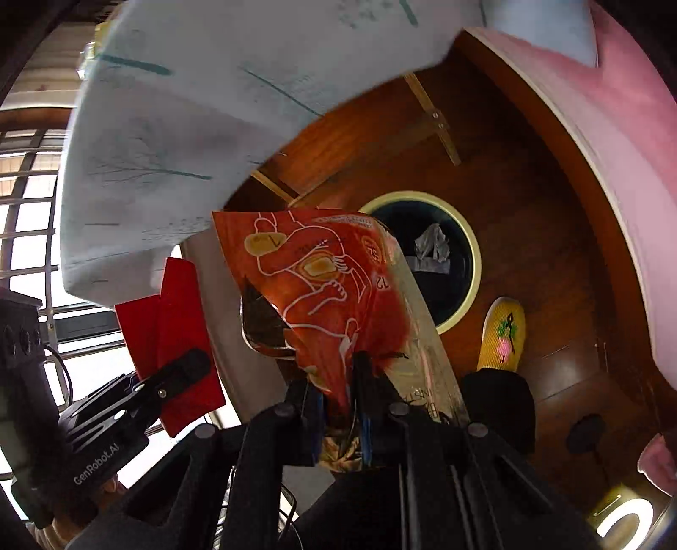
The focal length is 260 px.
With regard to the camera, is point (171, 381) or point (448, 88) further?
point (448, 88)

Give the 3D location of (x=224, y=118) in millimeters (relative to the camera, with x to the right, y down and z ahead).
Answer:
(-88, -131, 150)

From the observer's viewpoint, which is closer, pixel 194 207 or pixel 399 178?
pixel 194 207

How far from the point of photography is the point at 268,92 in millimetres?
145

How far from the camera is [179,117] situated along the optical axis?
0.416ft

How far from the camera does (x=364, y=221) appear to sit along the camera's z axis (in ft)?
0.463

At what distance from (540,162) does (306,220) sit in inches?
25.82

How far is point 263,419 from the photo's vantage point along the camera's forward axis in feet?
0.232

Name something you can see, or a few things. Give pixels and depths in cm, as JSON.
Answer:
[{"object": "yellow slipper", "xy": [503, 334], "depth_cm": 48.6}]

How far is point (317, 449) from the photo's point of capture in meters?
0.069

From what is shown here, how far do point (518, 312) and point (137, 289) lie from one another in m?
0.740

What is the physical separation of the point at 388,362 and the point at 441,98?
29.36 inches

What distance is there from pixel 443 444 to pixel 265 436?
0.053 meters

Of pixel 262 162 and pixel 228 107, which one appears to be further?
pixel 262 162

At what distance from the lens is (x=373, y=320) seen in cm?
11.9

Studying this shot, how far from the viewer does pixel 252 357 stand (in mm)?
702

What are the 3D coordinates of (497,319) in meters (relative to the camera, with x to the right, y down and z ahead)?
(0.358, 0.064, 0.504)

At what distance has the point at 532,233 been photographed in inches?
18.60
